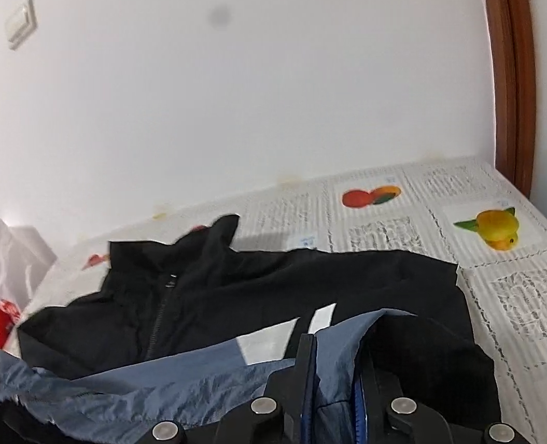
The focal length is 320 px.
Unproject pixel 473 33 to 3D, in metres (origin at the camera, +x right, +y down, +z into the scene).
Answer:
(0.295, -0.318, 0.371)

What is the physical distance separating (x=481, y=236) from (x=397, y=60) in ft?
0.976

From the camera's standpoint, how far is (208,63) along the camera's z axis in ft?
1.481

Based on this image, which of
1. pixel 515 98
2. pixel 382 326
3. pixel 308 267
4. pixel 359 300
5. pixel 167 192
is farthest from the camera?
pixel 167 192

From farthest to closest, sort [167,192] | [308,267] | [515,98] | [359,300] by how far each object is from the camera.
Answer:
[167,192]
[515,98]
[308,267]
[359,300]

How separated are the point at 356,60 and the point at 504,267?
356 millimetres

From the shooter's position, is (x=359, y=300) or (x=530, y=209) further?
(x=530, y=209)

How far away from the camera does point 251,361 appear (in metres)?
0.240

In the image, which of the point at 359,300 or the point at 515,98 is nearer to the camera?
the point at 359,300

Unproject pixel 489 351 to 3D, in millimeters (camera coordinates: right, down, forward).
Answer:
(162, 96, 186)

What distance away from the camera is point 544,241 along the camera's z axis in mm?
254

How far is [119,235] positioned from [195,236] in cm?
26.5

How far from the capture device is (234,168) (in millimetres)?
536

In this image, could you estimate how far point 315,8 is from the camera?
0.396 meters

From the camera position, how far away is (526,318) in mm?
194

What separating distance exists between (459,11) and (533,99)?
0.599ft

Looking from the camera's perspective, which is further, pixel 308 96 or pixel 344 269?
pixel 308 96

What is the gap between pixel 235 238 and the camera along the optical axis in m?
0.437

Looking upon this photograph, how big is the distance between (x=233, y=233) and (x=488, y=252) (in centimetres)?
28.3

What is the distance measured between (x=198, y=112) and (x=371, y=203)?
1.013ft

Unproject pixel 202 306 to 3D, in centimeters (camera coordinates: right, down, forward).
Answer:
(-7.5, 8.5, 31.9)

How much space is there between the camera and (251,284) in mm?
315

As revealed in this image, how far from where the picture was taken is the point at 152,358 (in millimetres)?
285
